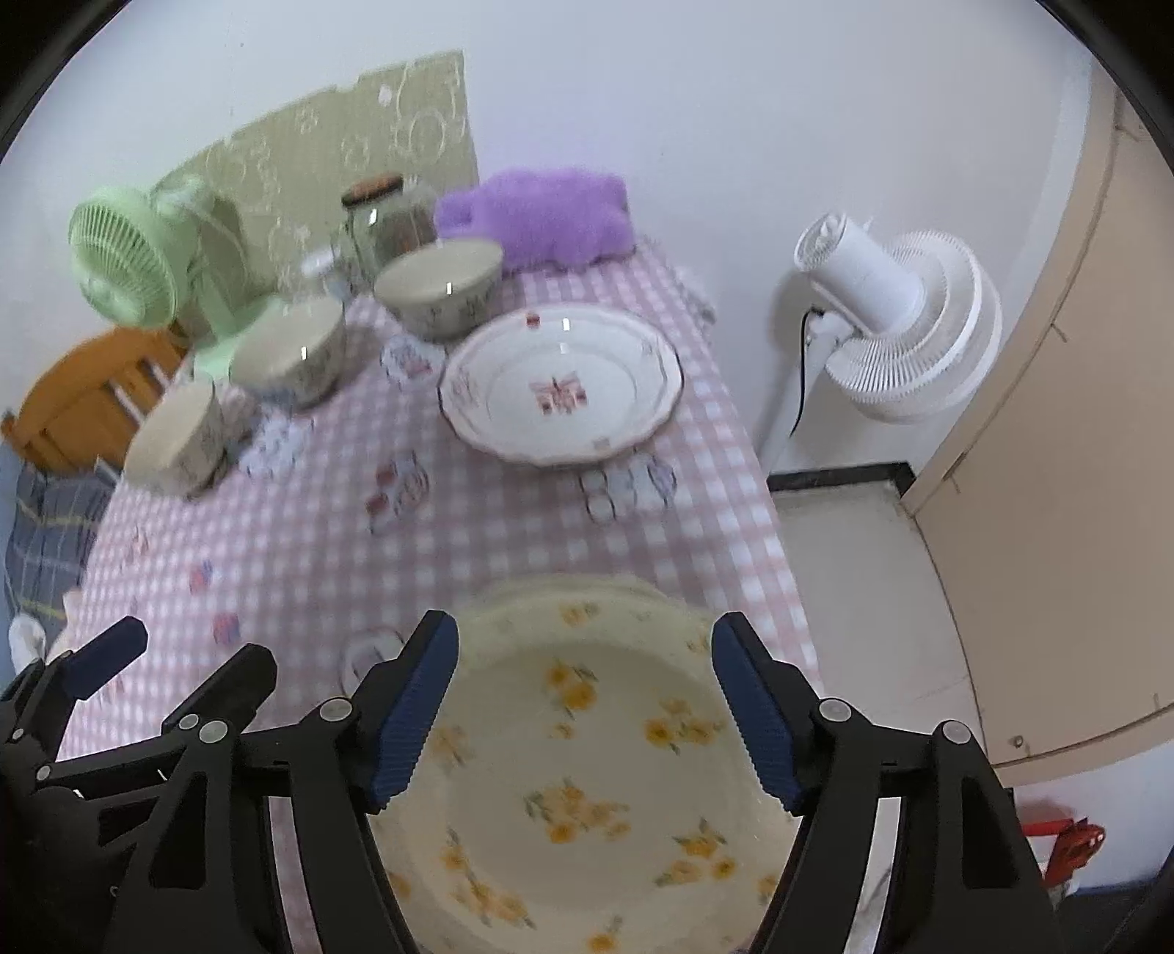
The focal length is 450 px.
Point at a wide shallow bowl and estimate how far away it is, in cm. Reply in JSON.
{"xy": [552, 385], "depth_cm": 34.5}
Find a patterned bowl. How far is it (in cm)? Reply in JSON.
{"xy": [585, 803], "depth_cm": 18.2}
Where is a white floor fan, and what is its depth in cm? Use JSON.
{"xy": [910, 336], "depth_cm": 40.2}
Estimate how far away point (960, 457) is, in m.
0.834
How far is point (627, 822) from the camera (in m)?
0.174
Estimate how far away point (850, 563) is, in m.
1.013
